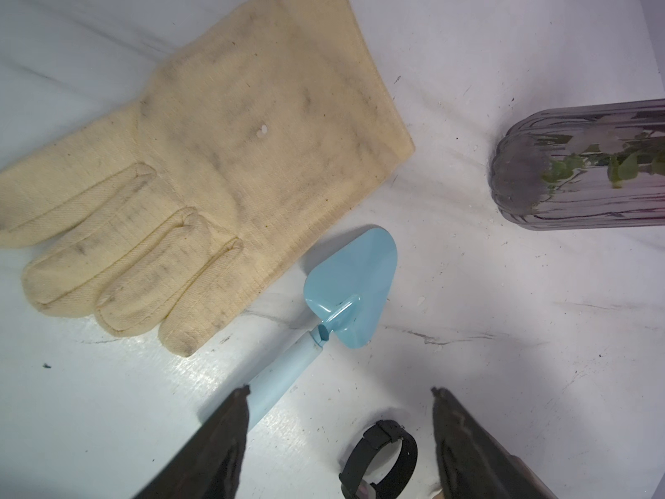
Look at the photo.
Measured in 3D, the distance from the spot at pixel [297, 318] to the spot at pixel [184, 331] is 7.6 centimetres.
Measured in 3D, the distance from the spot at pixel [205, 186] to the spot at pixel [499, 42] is 27.9 centimetres.
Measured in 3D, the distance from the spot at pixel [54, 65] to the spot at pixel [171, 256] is 10.9 centimetres.
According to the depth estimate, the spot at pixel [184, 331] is 18.1 centimetres from the camera.
